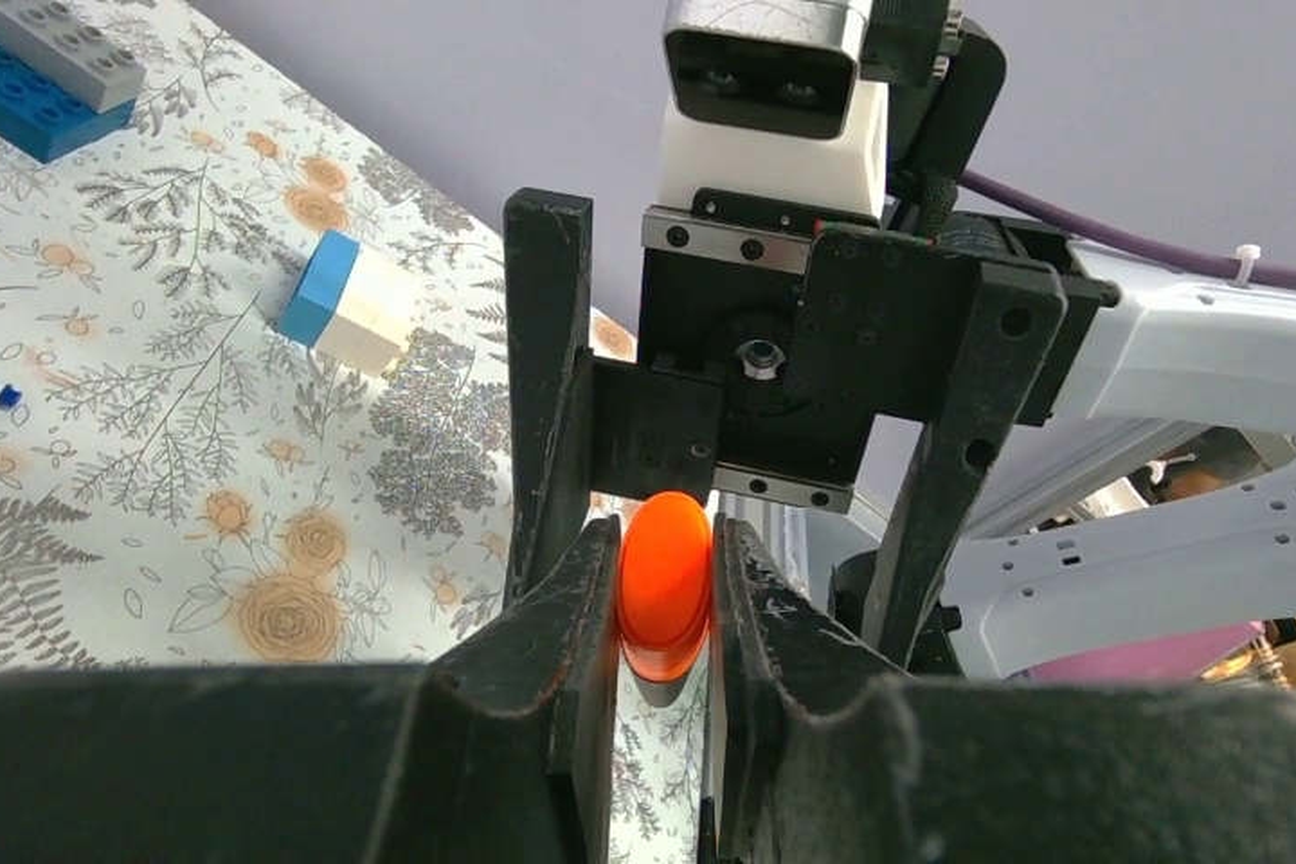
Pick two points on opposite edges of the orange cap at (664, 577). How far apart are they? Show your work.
Actual size ≈ 3.1 cm
Opposite edges: (661, 681), (668, 492)
Apparent size = sqrt((668 - 661)^2 + (681 - 492)^2) = 189 px
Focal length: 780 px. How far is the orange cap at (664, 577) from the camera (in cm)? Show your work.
Depth = focal length * actual size / apparent size = 780 * 3.1 / 189 = 12.8 cm
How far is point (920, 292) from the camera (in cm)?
19.4
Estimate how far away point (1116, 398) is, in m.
0.294
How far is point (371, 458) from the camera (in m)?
0.410
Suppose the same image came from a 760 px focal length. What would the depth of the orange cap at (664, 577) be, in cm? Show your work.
Depth = focal length * actual size / apparent size = 760 * 3.1 / 189 = 12.5 cm
